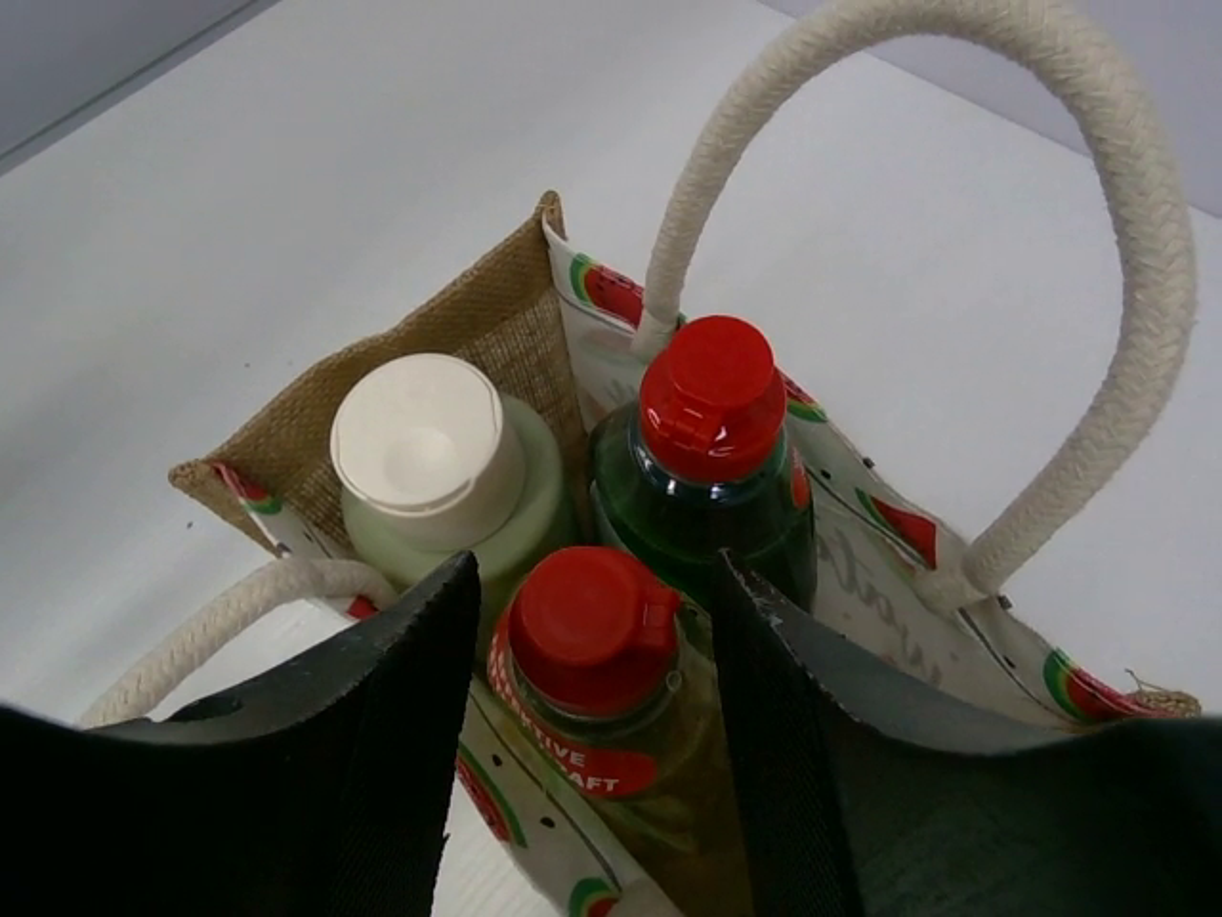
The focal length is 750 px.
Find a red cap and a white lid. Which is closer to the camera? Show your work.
Red cap: at (711, 411), depth ≈ 14.1 cm
White lid: at (424, 449), depth ≈ 19.5 cm
Compare the depths: 14.1 < 19.5
Closer: red cap
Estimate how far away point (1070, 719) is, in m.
0.173
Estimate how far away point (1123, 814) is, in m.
0.035
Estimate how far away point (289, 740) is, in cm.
6.3
